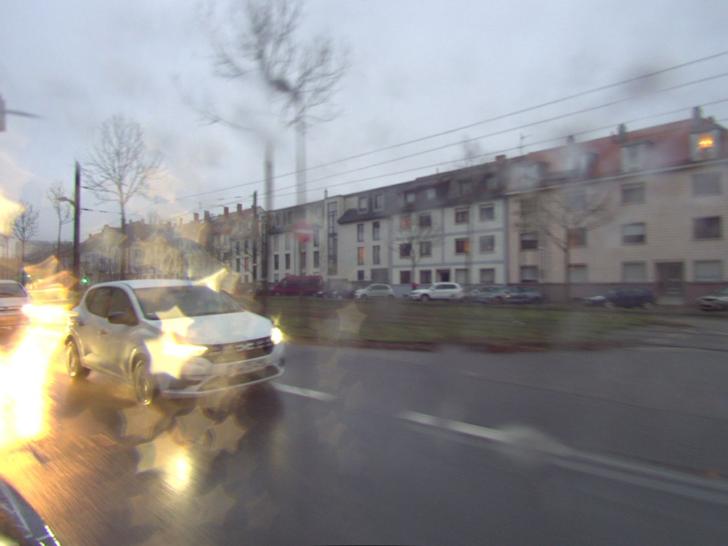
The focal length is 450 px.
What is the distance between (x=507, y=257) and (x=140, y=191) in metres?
31.2

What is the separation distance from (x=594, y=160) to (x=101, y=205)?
23.1 m

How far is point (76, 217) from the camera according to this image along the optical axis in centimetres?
3213

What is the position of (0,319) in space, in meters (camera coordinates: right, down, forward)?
(-11.74, 1.45, 14.81)

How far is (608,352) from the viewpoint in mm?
8239

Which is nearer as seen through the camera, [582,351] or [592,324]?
[582,351]

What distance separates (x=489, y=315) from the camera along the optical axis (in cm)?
1803

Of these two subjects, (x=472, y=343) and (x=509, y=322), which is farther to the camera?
(x=509, y=322)

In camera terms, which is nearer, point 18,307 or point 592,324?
point 592,324

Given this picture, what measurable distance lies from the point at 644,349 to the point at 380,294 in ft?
105

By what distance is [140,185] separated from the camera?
24672 millimetres

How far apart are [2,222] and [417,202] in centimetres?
3963

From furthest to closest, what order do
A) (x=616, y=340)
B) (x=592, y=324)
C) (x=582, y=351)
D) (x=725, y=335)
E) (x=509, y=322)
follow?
1. (x=509, y=322)
2. (x=592, y=324)
3. (x=725, y=335)
4. (x=616, y=340)
5. (x=582, y=351)

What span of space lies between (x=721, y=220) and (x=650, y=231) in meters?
4.25

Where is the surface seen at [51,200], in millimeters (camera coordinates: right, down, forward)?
(-21453, -4848, 31404)

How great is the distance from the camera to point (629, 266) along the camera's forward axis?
3506cm

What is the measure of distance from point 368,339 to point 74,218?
1203 inches

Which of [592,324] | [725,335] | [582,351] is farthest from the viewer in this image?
[592,324]

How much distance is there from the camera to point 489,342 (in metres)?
8.87

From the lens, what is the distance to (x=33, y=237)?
41.7 m

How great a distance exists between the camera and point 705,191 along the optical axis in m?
35.0

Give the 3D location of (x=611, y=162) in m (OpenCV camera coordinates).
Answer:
(4.85, -2.09, 8.80)

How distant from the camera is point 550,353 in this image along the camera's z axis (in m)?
8.40
